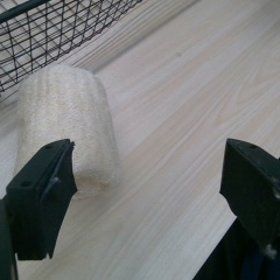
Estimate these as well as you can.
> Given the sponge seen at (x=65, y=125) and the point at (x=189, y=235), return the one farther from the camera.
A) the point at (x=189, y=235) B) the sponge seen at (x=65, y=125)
A
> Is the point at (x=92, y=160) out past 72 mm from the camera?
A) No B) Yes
B
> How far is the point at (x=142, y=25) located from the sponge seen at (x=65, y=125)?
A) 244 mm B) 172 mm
B
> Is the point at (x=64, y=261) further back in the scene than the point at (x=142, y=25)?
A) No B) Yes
A
